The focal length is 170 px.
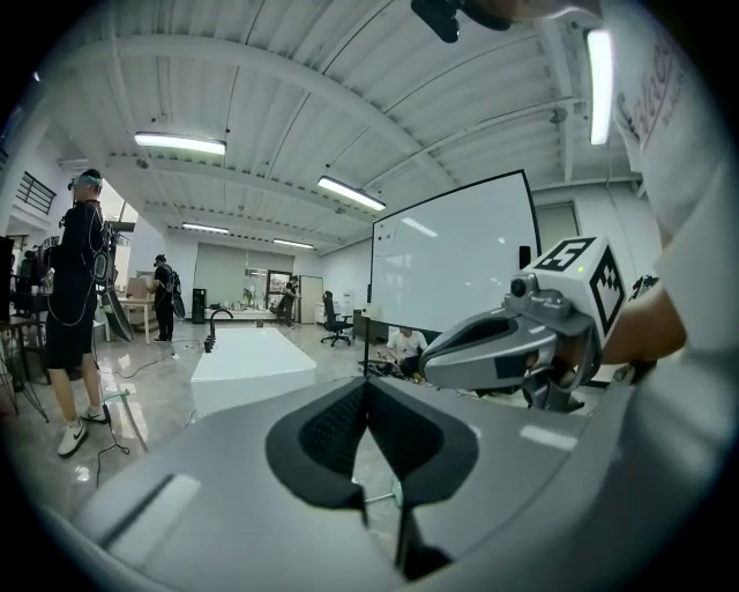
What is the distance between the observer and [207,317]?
14.143ft

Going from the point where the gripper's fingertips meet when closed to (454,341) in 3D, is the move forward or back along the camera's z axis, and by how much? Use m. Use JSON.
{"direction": "forward", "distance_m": 0.026}

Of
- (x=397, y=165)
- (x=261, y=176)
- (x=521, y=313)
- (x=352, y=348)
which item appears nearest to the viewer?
(x=521, y=313)

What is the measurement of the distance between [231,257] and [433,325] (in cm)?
602.5

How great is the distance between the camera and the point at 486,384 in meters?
0.10

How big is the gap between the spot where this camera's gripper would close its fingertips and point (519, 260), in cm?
91.1

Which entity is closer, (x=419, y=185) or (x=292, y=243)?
(x=419, y=185)

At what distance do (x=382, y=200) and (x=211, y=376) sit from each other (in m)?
3.43

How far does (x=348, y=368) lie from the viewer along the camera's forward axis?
253.6 cm

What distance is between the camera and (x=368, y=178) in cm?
239.4

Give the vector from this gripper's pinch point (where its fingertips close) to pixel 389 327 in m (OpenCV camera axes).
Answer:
(0.506, 0.645, 3.851)

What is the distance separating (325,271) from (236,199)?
3412mm

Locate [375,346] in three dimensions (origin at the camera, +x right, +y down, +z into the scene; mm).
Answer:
(185, 1065, 3720)

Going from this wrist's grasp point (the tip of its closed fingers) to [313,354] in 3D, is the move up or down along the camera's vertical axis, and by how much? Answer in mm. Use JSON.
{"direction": "down", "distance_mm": 968}

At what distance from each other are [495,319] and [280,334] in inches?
81.15

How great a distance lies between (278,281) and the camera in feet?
17.78

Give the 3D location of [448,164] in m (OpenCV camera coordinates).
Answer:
(1.108, -1.814, 1.918)

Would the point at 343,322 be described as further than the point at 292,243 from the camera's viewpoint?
No

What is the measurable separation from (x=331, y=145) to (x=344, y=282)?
3.89 m

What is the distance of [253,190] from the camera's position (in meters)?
2.56

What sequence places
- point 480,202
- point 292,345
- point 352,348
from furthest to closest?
point 352,348 → point 292,345 → point 480,202

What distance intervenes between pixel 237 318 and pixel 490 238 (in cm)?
644.3

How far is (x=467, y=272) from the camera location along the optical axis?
0.86 metres

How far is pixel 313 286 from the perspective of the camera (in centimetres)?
563.3

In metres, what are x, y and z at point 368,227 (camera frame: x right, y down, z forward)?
(0.040, -1.833, 4.353)

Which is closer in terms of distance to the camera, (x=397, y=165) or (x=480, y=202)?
(x=480, y=202)

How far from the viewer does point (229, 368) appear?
809 millimetres
